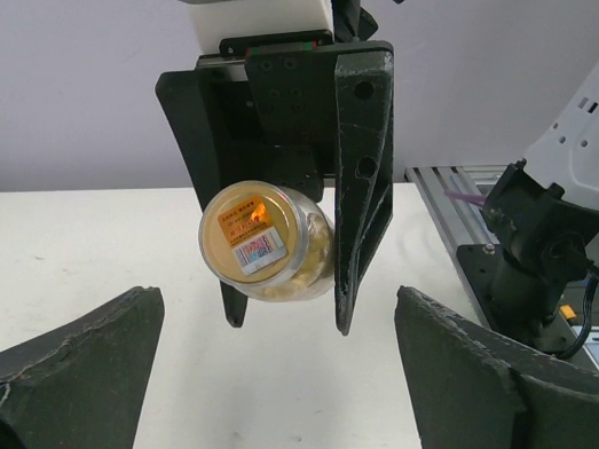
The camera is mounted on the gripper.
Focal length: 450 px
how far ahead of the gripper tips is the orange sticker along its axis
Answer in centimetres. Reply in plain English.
In the gripper's forward direction, the gap from the tips to the orange sticker measures 2.6 cm.
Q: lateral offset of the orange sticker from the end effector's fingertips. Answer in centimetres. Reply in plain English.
With respect to the gripper tips, the lateral displacement of the orange sticker is 1.0 cm left.
